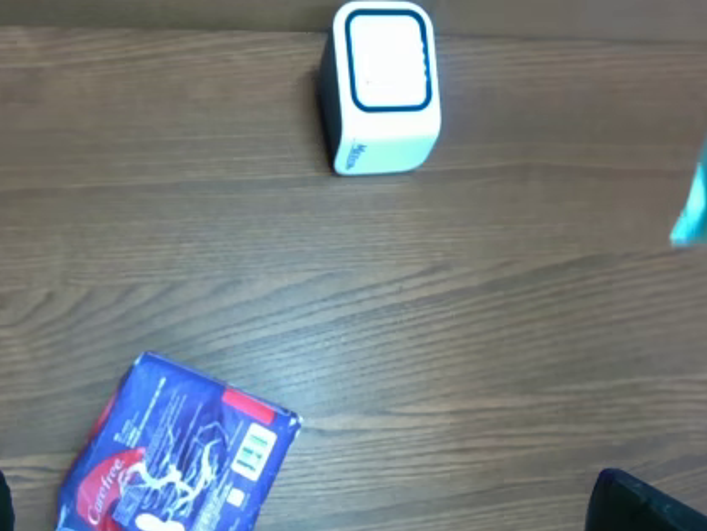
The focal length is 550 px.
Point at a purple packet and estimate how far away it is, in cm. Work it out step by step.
Position in the image: (176, 465)
Edges: (90, 441), (258, 513)
Size in pixels = √((258 − 90)² + (513 − 441)²) = 183 px
True size ≈ 11.6 cm
Depth = focal length × true size / size in pixels = 550 × 11.6 / 183 = 34.9 cm
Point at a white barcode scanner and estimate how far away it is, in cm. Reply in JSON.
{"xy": [379, 66], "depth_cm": 44.9}
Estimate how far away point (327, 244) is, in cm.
47.8
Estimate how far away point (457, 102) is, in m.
0.551
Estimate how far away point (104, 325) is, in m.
0.423
